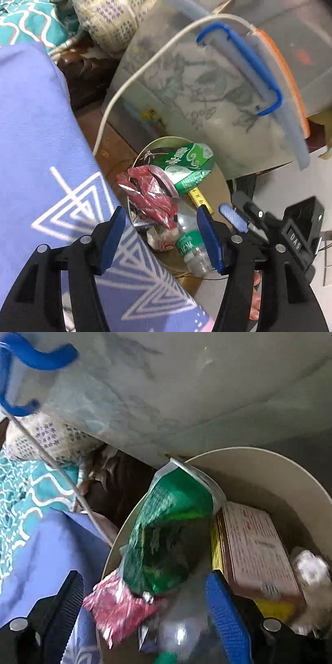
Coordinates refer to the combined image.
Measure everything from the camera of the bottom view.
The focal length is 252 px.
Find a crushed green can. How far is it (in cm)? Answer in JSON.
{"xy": [168, 532], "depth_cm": 16.6}
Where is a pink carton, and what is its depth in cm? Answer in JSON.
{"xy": [258, 556], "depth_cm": 14.1}
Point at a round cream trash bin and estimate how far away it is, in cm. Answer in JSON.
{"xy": [326, 516], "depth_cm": 11.6}
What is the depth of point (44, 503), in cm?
60.2
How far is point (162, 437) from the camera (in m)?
0.28
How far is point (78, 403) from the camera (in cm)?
25.6
